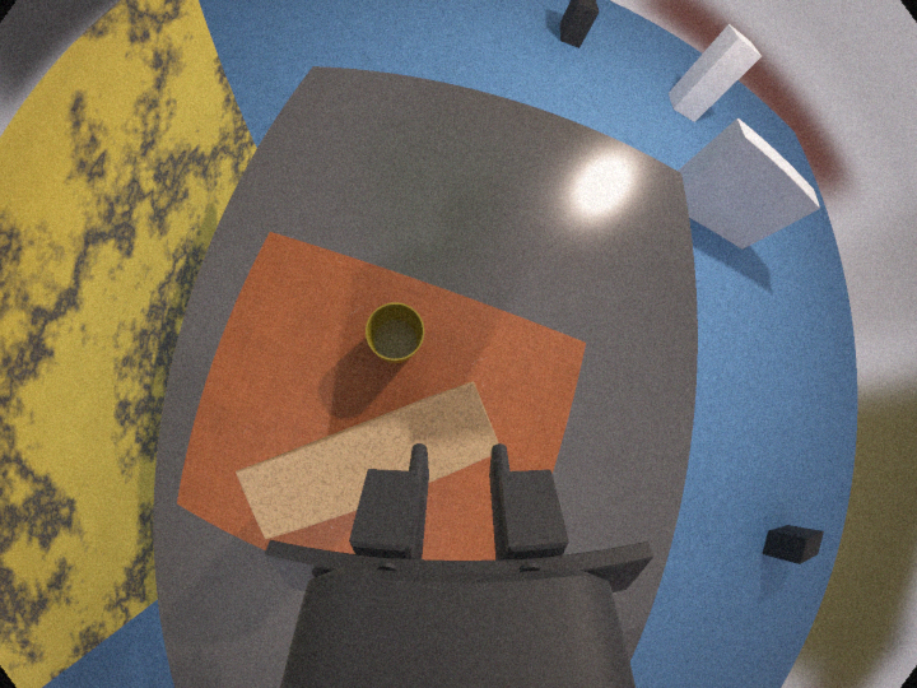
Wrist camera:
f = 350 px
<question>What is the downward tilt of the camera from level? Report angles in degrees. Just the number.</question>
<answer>76</answer>
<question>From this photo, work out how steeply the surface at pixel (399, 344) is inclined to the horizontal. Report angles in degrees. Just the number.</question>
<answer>0</answer>
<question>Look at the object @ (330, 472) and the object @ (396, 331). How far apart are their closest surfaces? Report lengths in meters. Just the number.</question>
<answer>0.043</answer>
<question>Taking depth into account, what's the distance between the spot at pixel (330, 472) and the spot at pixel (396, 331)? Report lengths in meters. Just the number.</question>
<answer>0.256</answer>
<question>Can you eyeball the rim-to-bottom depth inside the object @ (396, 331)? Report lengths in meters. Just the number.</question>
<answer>0.050</answer>
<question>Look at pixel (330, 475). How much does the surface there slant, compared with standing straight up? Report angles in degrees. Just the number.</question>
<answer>90</answer>
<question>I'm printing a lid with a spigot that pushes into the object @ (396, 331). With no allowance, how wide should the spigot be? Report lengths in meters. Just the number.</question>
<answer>0.055</answer>
